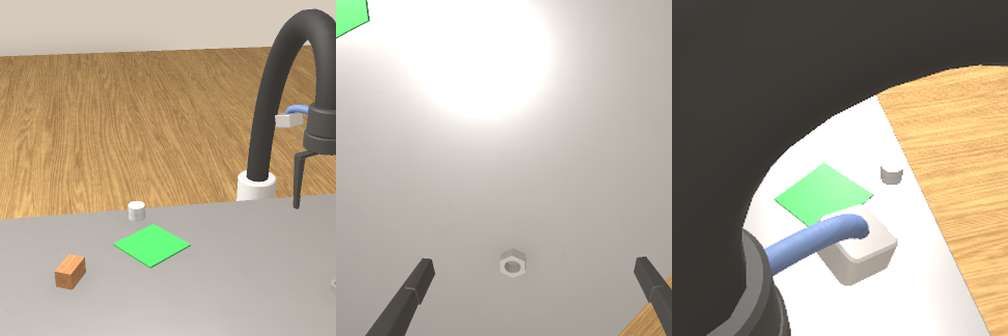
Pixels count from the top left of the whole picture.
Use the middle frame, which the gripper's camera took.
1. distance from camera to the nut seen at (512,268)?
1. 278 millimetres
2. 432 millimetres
1
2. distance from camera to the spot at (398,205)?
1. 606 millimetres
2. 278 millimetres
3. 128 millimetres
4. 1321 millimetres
2
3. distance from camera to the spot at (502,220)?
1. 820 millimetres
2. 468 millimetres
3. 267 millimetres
3
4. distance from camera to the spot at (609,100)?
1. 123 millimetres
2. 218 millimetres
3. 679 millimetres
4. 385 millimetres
2
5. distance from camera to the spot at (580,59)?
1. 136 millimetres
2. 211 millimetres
2
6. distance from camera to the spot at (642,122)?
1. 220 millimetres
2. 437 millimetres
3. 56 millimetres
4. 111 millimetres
1
